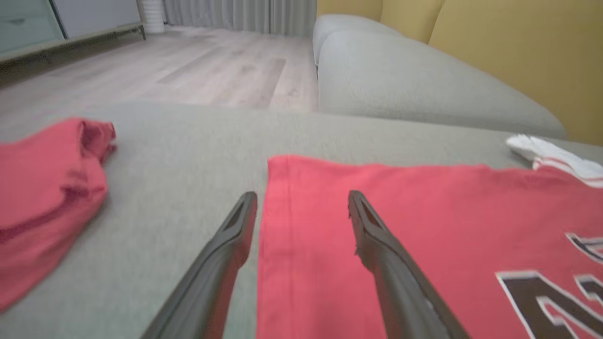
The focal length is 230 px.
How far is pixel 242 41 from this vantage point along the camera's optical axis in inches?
100.26

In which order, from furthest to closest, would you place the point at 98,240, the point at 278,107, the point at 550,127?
the point at 278,107
the point at 550,127
the point at 98,240

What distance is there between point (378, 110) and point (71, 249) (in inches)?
20.01

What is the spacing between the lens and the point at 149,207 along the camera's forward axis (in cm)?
16.6

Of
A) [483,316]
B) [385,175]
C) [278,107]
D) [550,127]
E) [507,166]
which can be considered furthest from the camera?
[278,107]

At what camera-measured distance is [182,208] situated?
6.59 inches

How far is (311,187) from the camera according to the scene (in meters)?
0.19

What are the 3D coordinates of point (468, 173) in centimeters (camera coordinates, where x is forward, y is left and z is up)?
(20.9, -15.4, 0.7)

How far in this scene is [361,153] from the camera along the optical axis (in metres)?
0.24

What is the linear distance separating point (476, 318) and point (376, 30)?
1.58 meters

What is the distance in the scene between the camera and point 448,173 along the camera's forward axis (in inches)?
8.30

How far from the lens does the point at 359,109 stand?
1.673ft

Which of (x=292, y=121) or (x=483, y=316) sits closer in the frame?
(x=483, y=316)

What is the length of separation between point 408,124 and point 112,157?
1.140 feet

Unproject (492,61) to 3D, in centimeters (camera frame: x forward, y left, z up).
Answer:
(82.3, -71.0, 44.2)

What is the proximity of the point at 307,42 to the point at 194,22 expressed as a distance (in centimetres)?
161.0

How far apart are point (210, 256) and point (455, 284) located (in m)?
0.14

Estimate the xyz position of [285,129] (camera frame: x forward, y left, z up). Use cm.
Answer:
(27.3, 1.9, 6.0)

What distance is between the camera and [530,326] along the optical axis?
118 millimetres

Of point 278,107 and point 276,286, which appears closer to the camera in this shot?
point 276,286

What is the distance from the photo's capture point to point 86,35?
1591 mm

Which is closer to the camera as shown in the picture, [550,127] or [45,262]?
[45,262]

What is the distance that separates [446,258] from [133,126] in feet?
1.07
